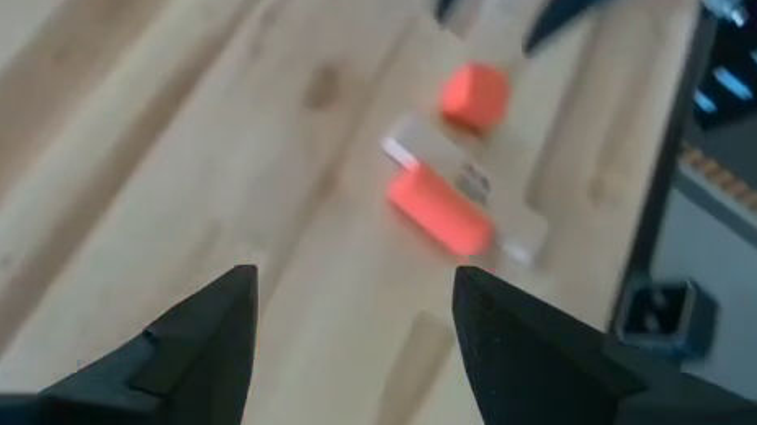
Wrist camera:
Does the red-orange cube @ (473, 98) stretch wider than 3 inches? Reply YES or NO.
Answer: NO
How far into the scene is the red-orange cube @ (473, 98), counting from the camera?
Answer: 33.7 centimetres
